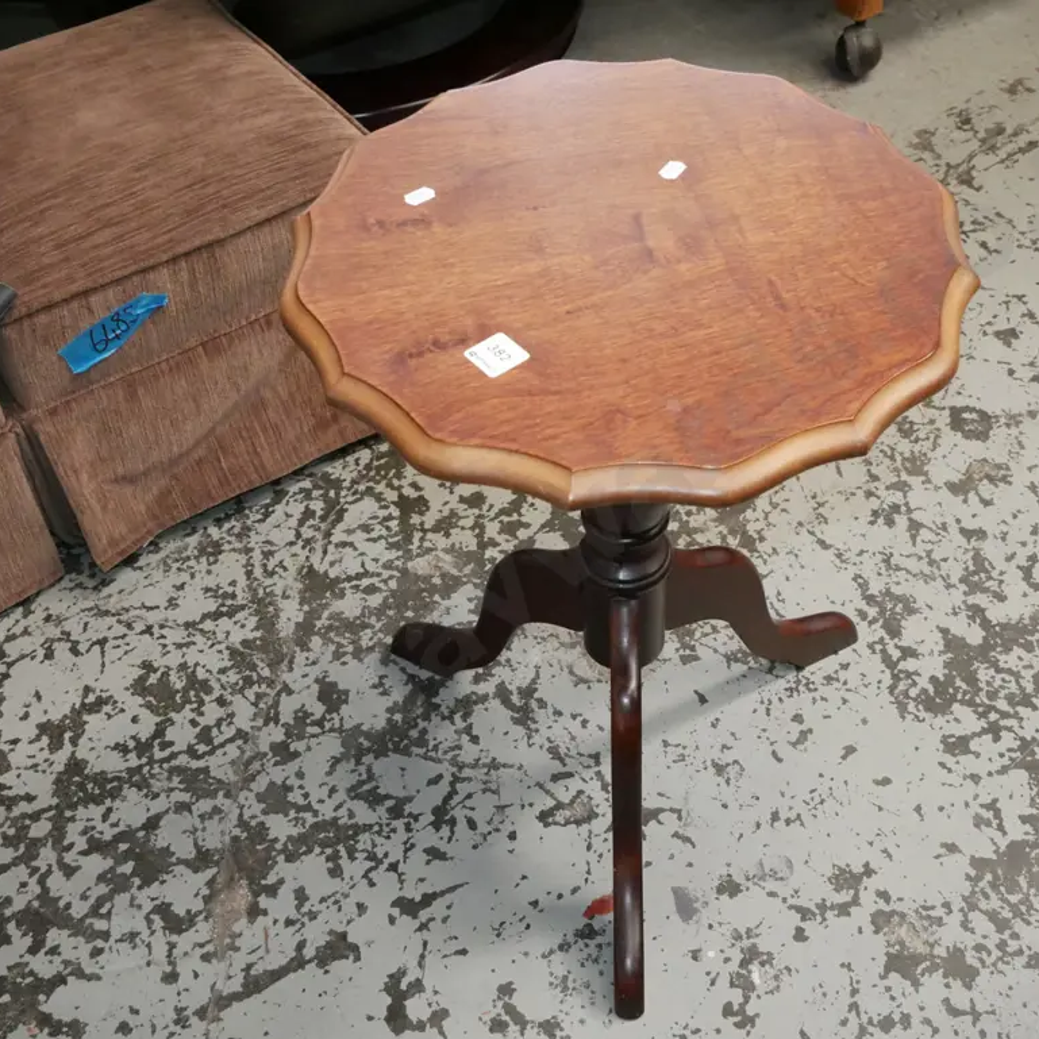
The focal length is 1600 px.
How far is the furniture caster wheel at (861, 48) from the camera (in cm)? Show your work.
Edge pixels: (858, 22), (858, 81)
Real span ~ 7.2 cm
Span in pixels = 81 - 22 = 59 px
Distance = focal length * real span / span in pixels = 1600 * 7.2 / 59 = 195.3 cm
